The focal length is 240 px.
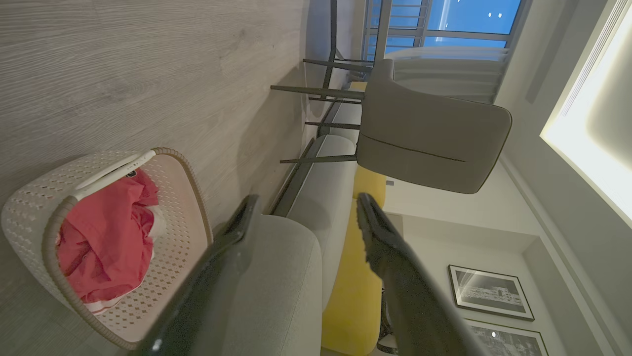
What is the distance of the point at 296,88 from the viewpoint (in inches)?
41.03

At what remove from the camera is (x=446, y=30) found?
3.225 m

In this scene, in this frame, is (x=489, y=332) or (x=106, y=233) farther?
(x=489, y=332)

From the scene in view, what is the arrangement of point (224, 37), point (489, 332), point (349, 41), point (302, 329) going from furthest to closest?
point (349, 41)
point (489, 332)
point (224, 37)
point (302, 329)

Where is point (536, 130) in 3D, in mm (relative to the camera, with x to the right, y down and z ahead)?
(2770, -469, 2896)

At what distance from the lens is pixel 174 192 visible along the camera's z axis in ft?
1.506

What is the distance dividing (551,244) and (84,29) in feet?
10.891

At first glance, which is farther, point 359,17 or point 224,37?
point 359,17

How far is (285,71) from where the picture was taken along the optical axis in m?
1.166

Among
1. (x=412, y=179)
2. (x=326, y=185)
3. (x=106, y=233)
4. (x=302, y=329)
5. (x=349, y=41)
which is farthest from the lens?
(x=349, y=41)

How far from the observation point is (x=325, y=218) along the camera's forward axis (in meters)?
1.166

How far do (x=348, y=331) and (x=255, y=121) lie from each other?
1.381 m

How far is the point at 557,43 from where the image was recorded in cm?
267.7

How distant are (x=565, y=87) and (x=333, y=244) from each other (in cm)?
326.4

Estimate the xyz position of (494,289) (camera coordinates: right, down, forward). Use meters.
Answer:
(1.652, 1.103, 2.126)

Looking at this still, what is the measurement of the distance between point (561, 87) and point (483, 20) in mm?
1274

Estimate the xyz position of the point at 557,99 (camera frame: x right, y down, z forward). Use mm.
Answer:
(2781, -785, 2618)

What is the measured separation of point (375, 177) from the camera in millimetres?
2456

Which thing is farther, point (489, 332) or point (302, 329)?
point (489, 332)

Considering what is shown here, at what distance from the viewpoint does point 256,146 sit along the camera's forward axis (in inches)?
38.56

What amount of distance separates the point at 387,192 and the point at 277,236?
236.0 centimetres

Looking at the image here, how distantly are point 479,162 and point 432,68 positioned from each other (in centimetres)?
300.6

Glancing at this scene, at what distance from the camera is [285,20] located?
1.084 meters
